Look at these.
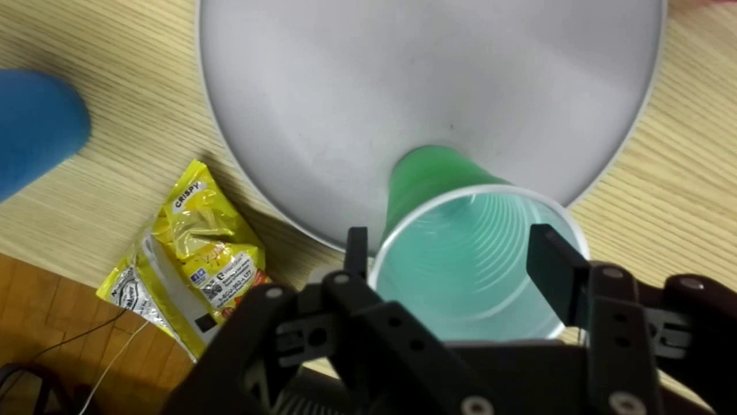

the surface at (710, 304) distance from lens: 10.7 centimeters
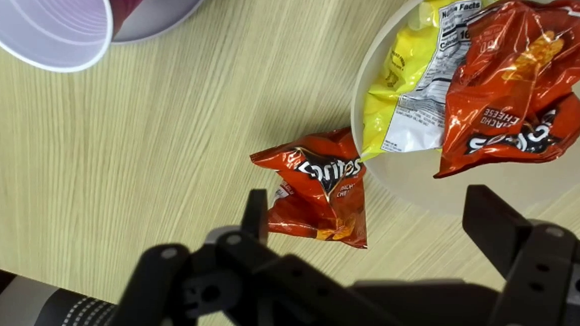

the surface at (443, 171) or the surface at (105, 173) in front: The surface at (443, 171)
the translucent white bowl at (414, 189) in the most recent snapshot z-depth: 33.5 centimeters
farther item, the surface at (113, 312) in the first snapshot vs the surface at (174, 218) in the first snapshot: The surface at (113, 312) in the first snapshot
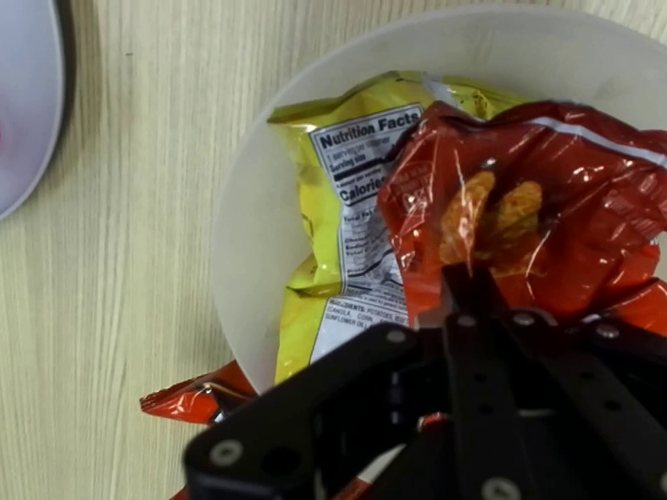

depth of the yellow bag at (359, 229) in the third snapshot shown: 19.4 centimeters
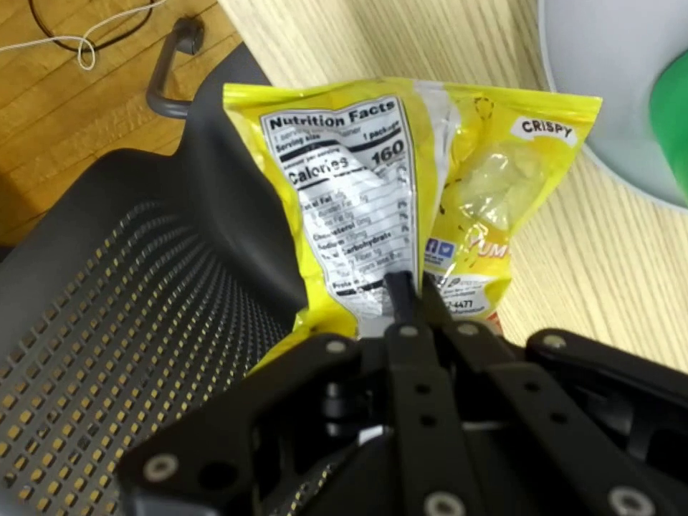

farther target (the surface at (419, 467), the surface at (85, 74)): The surface at (85, 74)
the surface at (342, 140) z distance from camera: 15.2 centimeters
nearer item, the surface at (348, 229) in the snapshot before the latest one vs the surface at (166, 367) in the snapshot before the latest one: The surface at (348, 229) in the snapshot before the latest one
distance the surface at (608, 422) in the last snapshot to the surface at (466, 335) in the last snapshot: 3.4 centimeters
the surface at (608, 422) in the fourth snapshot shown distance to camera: 11.6 centimeters
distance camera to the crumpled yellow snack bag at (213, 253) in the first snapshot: 26.0 centimeters
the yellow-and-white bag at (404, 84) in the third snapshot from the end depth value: 27.8 centimeters
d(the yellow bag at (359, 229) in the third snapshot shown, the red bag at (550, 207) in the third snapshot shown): 7.1 centimeters
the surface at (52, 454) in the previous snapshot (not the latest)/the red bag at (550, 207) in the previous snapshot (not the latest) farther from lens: The surface at (52, 454) in the previous snapshot (not the latest)
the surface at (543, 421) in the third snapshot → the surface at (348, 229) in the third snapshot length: 11.3 centimeters
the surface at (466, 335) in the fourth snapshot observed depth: 12.9 centimeters
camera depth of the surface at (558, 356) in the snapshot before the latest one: 10.3 centimeters
